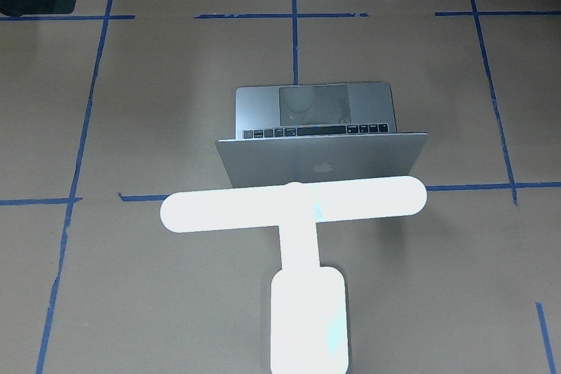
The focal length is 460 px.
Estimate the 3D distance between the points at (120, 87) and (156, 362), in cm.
51.0
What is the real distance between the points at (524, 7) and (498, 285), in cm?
61.5
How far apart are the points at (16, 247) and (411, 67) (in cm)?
79.6
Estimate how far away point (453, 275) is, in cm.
78.8
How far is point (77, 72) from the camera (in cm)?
92.1
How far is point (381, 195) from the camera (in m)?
0.48
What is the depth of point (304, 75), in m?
0.94
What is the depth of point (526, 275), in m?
0.79
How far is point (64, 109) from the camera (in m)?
0.88
